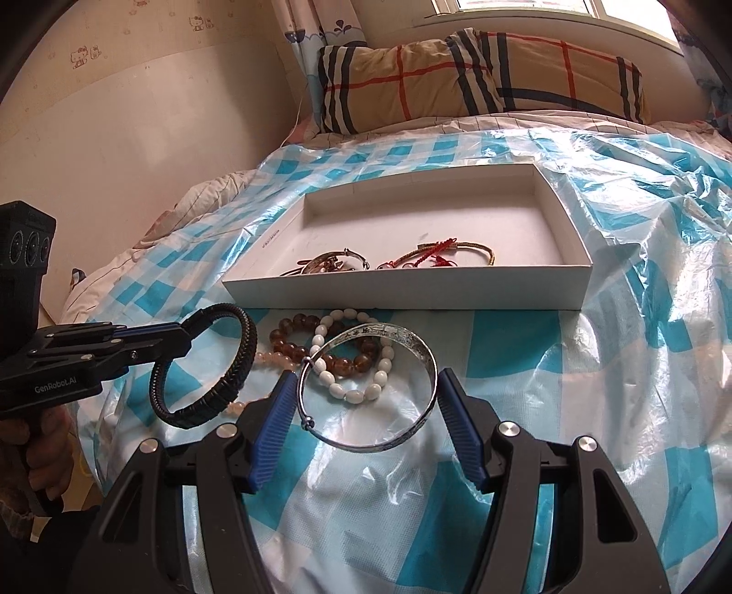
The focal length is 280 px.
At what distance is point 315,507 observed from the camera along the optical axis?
3.51 inches

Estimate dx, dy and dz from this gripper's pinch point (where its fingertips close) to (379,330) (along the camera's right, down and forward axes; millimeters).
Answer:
(5, -24, 20)

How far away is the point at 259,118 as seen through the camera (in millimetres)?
942

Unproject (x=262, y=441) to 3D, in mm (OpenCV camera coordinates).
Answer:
(-32, 41, 74)

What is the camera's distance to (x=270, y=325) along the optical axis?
224 millimetres

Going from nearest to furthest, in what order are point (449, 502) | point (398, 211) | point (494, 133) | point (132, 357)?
point (449, 502) < point (132, 357) < point (398, 211) < point (494, 133)

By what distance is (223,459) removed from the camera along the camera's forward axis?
2.42 inches

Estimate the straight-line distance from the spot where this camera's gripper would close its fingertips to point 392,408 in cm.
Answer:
2.4

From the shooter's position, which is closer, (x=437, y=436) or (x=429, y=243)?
(x=437, y=436)

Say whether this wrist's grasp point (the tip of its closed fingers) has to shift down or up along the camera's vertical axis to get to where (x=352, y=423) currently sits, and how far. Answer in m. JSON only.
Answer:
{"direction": "down", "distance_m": 0.025}

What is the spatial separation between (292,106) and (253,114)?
0.840 feet

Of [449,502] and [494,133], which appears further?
[494,133]

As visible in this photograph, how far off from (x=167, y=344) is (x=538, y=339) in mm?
220

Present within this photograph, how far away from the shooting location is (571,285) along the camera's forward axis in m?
0.133

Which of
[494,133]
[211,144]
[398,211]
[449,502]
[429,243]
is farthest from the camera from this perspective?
[211,144]

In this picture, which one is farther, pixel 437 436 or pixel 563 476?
pixel 437 436

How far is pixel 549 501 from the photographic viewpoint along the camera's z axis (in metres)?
0.074

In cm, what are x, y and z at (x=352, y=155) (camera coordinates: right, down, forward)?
(-4.3, -40.4, 67.7)

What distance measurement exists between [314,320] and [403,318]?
66mm

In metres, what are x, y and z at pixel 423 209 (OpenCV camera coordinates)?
(0.061, -0.105, 0.290)

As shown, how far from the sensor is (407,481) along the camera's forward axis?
9.7cm

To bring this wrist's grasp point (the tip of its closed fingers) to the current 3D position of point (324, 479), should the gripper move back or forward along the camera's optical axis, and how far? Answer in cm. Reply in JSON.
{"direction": "back", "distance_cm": 2.6}

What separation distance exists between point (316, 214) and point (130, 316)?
12.15 inches

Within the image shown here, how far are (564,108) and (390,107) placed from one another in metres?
0.574

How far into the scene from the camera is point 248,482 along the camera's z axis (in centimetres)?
6.0

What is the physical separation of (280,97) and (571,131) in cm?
120.3

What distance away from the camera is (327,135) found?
905mm
